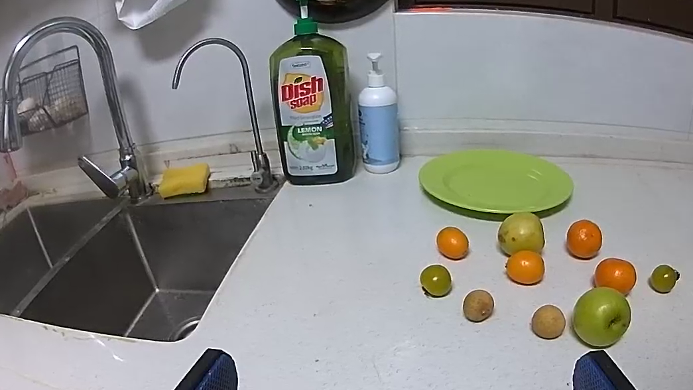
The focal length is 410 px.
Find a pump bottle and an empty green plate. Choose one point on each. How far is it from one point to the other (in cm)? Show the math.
Pump bottle: at (377, 121), depth ≈ 59.6 cm
Empty green plate: at (495, 182), depth ≈ 58.8 cm
Gap in the image plane ≈ 19.8 cm
Depth gap = 59.6 - 58.8 = 0.8 cm
Straight-line distance = √(gap in the image plane² + depth gap²) = √(19.8² + 0.8²) = 19.8 cm
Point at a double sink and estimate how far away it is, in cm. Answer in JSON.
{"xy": [99, 264], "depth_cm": 56.4}
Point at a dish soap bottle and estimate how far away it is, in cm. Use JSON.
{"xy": [314, 105], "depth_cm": 54.8}
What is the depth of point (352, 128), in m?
0.611
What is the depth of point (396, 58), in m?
0.633
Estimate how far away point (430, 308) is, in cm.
37.0
